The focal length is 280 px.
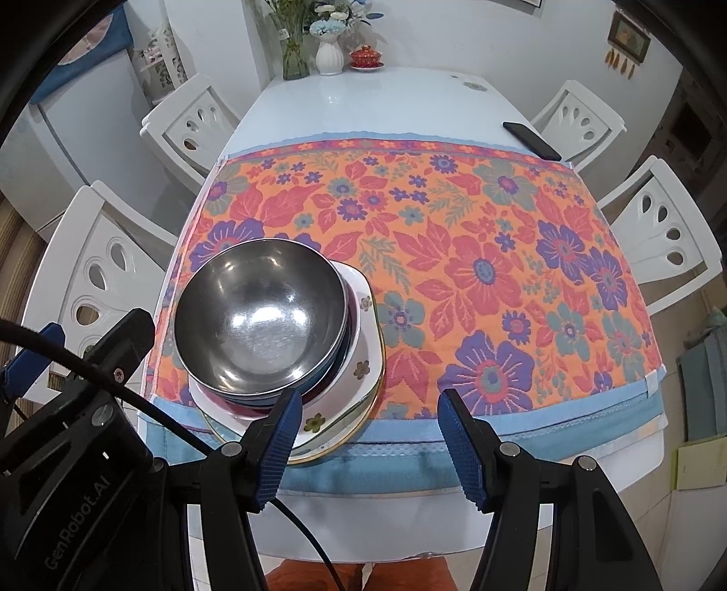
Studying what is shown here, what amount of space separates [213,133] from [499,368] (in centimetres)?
81.3

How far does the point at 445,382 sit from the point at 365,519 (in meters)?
0.16

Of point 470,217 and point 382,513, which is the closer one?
point 382,513

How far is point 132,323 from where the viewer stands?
0.08 m

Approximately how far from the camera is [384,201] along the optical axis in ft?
1.21

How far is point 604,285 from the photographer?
12.33 inches

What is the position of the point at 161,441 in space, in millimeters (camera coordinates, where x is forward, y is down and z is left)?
(246, 141, 244)

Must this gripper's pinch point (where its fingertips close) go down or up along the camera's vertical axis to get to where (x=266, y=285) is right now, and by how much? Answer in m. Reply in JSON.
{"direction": "up", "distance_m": 0.064}

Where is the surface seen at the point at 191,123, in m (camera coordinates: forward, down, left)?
(0.451, -0.485, 0.422)

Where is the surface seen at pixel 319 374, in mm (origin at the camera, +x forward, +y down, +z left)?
(163, 31, 27)

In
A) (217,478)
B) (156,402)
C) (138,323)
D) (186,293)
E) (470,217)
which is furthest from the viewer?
(470,217)

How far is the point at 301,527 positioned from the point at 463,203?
1.495 feet

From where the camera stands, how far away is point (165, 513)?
50mm

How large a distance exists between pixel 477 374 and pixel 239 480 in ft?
0.84

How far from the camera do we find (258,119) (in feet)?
1.71

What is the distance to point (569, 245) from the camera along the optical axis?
1.122 feet

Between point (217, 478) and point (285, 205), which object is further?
point (285, 205)

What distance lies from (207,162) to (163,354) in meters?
0.50

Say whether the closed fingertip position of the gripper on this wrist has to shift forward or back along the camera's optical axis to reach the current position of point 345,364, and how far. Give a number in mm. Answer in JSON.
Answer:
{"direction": "forward", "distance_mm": 49}

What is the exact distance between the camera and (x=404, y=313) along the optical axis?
0.30 metres

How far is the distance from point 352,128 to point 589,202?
1.635ft

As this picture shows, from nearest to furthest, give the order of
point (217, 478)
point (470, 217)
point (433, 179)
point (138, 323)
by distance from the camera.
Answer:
point (217, 478) < point (138, 323) < point (470, 217) < point (433, 179)

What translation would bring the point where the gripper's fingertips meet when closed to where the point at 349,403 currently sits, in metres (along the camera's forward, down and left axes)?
(0.089, 0.028, 0.014)

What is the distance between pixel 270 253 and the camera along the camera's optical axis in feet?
0.63

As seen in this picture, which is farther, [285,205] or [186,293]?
[285,205]

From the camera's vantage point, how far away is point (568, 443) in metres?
0.24

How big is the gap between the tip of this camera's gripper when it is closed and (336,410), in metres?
0.10
